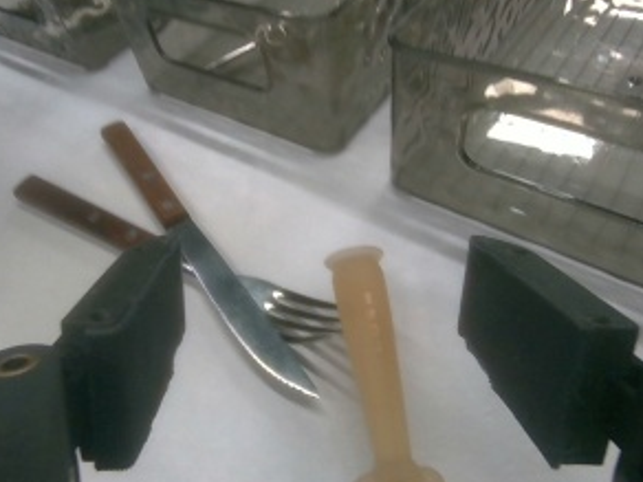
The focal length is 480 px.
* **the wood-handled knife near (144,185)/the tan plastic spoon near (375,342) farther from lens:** the wood-handled knife
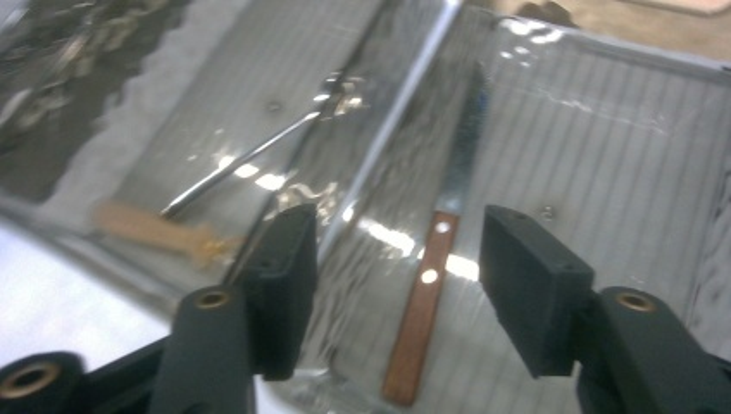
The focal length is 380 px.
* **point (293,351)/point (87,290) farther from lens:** point (87,290)
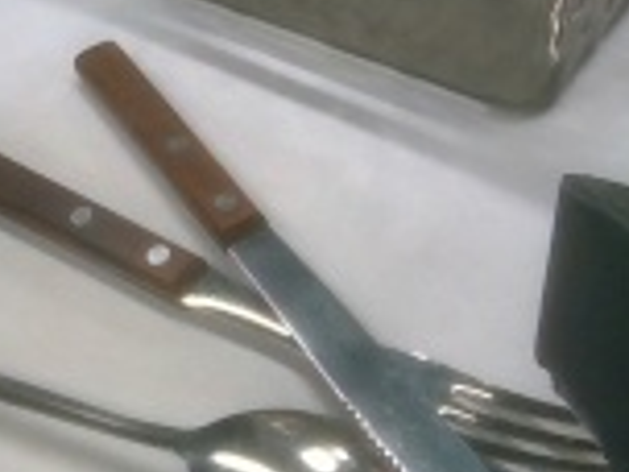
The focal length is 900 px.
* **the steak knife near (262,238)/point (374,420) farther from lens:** the steak knife near (262,238)
